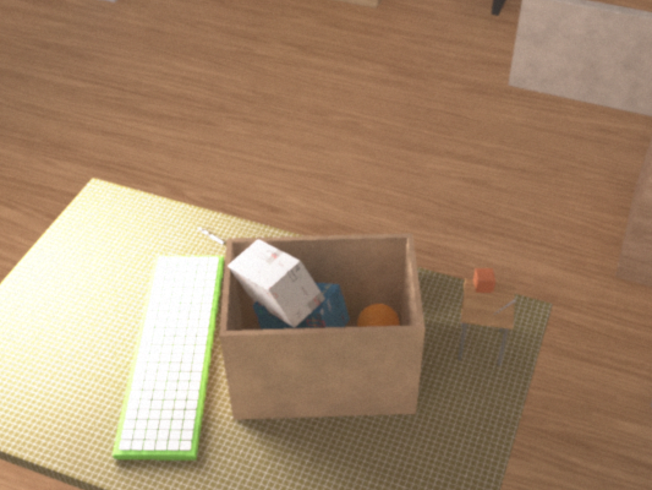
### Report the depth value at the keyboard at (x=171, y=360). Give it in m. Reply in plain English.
The camera sees the keyboard at (x=171, y=360) at a depth of 1.49 meters.

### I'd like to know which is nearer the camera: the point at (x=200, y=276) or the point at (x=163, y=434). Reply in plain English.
From the camera's viewpoint, the closer of the point at (x=200, y=276) and the point at (x=163, y=434) is the point at (x=163, y=434).

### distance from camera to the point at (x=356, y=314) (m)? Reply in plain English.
The point at (x=356, y=314) sits 1.54 meters from the camera.

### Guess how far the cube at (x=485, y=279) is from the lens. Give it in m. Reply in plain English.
In this image, the depth of the cube at (x=485, y=279) is roughly 1.44 meters.

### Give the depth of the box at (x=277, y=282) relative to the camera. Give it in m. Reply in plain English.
From the viewpoint of this photo, the box at (x=277, y=282) is 1.27 meters away.

